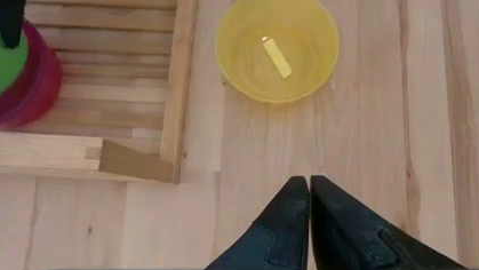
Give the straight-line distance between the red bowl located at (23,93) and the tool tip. approx. 34 centimetres
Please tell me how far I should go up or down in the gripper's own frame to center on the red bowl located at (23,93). 3 centimetres down
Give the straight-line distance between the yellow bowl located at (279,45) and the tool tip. approx. 31 centimetres
